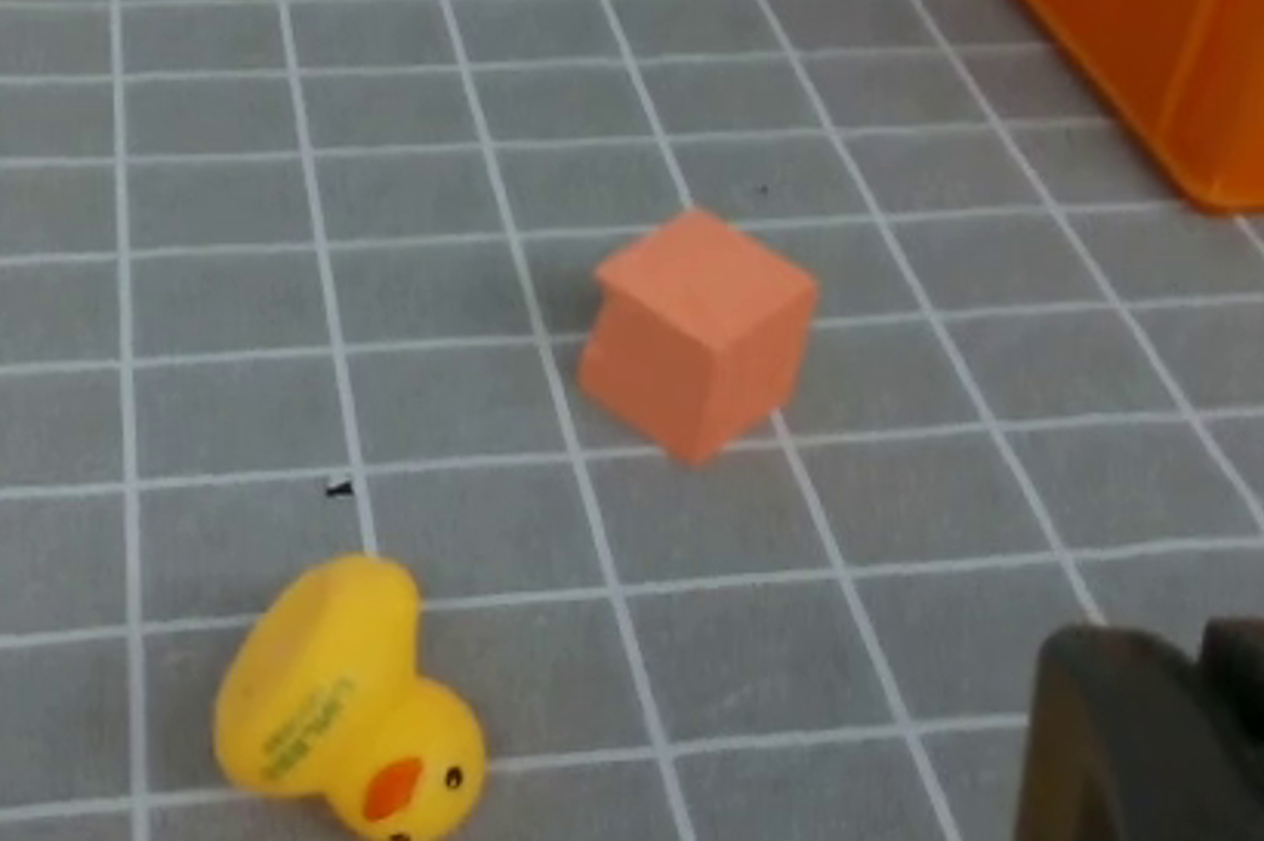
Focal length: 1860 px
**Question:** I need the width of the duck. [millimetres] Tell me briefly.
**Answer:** About 47 millimeters, judging by the image.

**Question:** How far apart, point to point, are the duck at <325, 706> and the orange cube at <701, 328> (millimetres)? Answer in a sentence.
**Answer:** The distance is about 131 millimeters.

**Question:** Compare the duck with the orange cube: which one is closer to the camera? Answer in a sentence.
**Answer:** The duck is in front.

